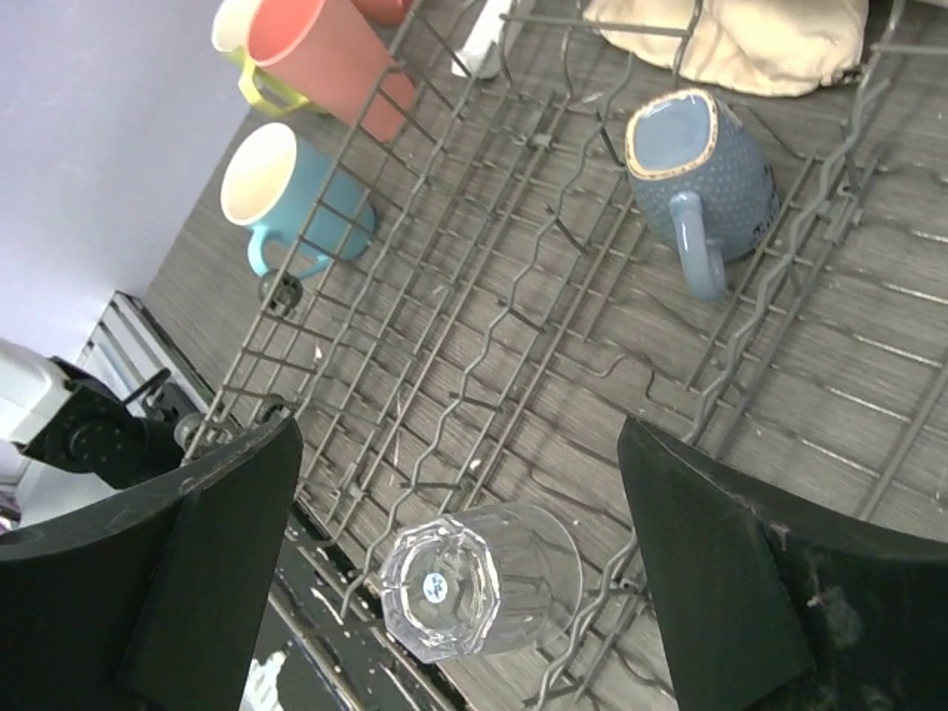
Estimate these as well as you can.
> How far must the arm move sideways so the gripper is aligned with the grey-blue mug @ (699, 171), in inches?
4.2 in right
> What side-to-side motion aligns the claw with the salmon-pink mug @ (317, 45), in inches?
4.1 in left
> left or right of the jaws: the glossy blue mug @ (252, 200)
left
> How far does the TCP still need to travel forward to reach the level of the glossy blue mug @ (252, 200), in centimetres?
approx. 31.1 cm
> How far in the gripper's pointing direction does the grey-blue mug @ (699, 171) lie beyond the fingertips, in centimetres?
approx. 14.9 cm
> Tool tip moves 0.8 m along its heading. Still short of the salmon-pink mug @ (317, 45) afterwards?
no
